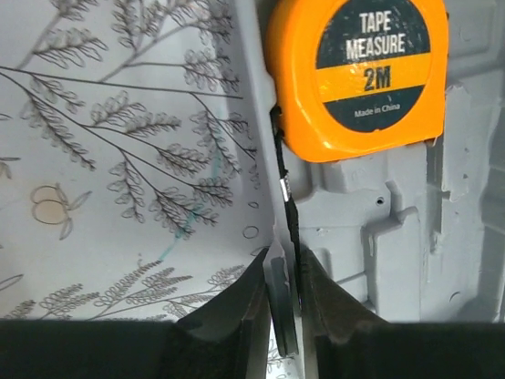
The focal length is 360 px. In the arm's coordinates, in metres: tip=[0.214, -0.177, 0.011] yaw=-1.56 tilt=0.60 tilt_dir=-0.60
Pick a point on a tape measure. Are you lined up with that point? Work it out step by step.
Tape measure: pixel (357, 57)
Where the gripper would land if lowered vertically: (281, 252)
Gap right in the picture ≈ 0.013 m
Gap up in the picture ≈ 0.077 m
Picture right, in the arm's axes = (cos(yaw), sin(yaw)) = (cos(-1.56), sin(-1.56)) = (0.011, -1.000)
Picture up, in the arm's axes = (-sin(yaw), cos(yaw)) = (1.000, 0.011)
Move = gap right × picture right + gap up × picture up = 0.013 × (0.011, -1.000) + 0.077 × (1.000, 0.011) = (0.077, -0.012) m
Goal = tip + move = (0.214, -0.177) + (0.077, -0.012) = (0.291, -0.189) m
Distance to move = √(0.077² + (-0.012)²) = 0.078 m
Lined up (within 0.02 m)? 0.078 ≥ 0.02, so no
